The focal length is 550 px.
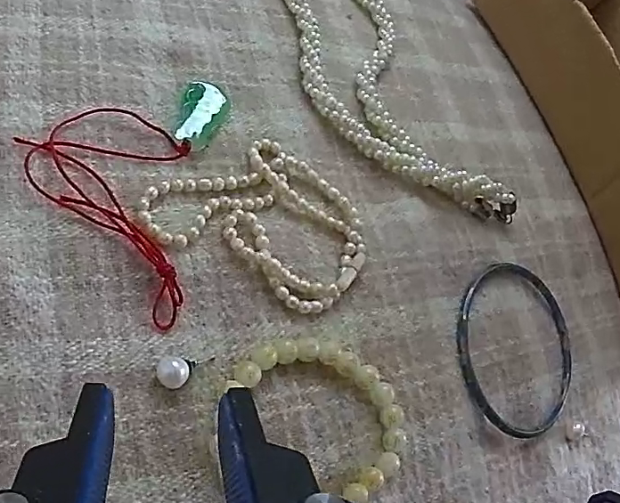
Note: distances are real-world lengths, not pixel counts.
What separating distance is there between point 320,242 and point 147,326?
0.215ft

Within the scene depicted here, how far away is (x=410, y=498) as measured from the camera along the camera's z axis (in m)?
0.162

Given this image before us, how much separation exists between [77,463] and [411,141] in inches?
7.30

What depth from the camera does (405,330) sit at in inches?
7.25

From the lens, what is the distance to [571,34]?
0.254 m

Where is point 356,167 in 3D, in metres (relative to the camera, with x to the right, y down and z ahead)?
(0.018, -0.031, 0.204)

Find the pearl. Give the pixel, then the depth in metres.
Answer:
(174, 372), 0.139 metres

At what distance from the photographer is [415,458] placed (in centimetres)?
16.8

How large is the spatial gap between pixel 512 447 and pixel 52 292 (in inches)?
6.68

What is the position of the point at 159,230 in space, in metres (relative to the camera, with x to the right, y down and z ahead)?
(-0.043, -0.006, 0.153)

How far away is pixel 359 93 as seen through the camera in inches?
8.64

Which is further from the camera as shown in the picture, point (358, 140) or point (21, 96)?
point (358, 140)

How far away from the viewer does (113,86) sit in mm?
169

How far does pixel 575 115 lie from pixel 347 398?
205 mm

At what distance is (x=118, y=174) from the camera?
0.157 meters

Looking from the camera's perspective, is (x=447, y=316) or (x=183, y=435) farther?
(x=447, y=316)

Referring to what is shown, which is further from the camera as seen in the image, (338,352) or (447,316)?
(447,316)

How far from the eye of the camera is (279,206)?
0.181 meters
